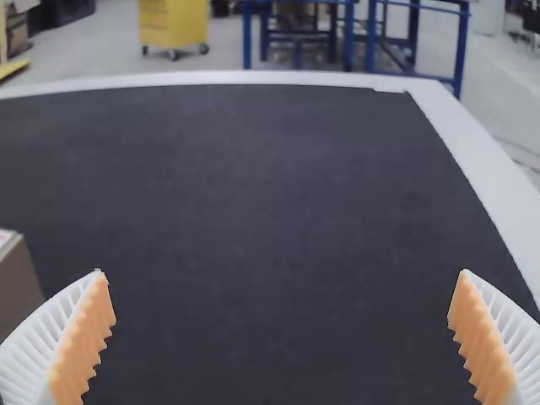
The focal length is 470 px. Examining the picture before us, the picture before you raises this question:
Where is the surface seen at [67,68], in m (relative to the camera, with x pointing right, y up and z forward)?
(-2.030, 1.398, 3.881)

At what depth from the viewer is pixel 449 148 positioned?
67.6cm

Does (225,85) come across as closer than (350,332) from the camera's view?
No

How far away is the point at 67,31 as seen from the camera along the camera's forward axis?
544.2 cm

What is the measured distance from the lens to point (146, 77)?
1.03 meters

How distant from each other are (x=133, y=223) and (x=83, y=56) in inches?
175.91

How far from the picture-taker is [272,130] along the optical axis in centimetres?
71.8

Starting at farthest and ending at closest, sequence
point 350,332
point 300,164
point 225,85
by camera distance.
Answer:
point 225,85 → point 300,164 → point 350,332

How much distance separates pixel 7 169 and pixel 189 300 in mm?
437

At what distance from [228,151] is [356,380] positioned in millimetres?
414

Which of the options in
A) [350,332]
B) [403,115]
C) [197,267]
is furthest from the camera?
[403,115]

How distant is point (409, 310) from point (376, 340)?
4.8 cm

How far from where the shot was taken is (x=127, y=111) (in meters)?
0.81

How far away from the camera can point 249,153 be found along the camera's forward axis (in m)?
0.64

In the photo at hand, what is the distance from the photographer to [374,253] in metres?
0.44

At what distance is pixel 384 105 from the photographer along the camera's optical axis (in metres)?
0.84

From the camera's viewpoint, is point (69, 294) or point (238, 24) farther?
point (238, 24)

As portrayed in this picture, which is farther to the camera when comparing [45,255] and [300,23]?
[300,23]

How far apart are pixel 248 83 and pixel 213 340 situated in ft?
2.35

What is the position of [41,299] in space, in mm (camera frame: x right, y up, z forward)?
(-208, -77, 356)

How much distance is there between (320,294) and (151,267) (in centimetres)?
15.8

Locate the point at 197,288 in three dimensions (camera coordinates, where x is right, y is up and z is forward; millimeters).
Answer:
(-68, -66, 398)

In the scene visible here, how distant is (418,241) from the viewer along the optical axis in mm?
461
